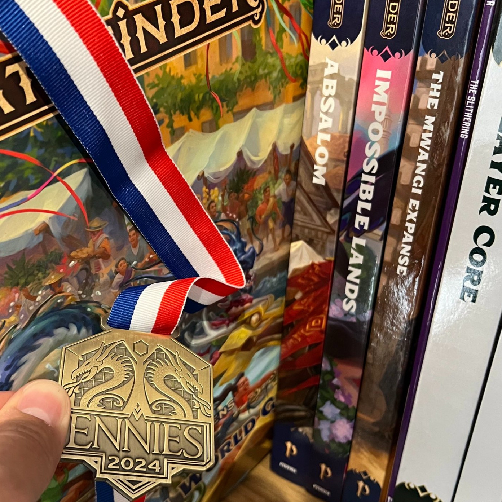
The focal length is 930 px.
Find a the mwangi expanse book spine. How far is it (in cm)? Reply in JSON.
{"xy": [419, 198], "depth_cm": 42.2}
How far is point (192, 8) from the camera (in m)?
0.383
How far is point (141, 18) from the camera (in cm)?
36.5
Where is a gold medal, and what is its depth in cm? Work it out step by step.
Location: (137, 408)
Opposite edges: (91, 336), (178, 471)
Apparent size = √((178 - 91)² + (471 - 336)²) = 161 px
Physical size ≈ 6.2 cm
Depth = focal length · physical size / apparent size = 930 · 6.2 / 161 = 35.8 cm
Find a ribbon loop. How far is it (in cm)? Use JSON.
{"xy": [89, 104], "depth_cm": 35.0}
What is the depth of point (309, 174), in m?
0.458
